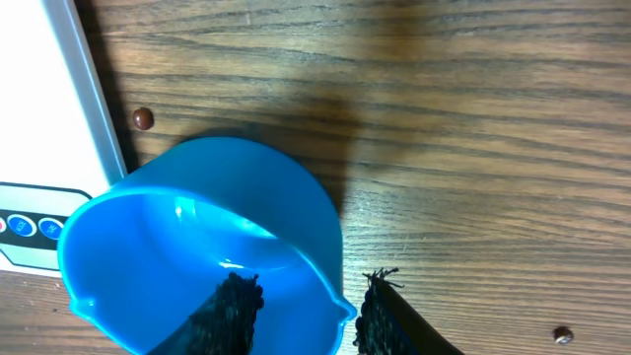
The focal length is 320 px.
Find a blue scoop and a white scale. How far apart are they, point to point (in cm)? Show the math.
Blue scoop: at (161, 235), depth ≈ 12.9 cm
White scale: at (62, 166), depth ≈ 10.9 cm
Gap in the image plane ≈ 3.7 cm
Depth gap = 12.9 - 10.9 = 2.0 cm
Straight-line distance = √(gap in the image plane² + depth gap²) = √(3.7² + 2.0²) = 4.2 cm
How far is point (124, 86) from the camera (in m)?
0.114
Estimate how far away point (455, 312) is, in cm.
14.8
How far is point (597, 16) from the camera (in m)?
0.085
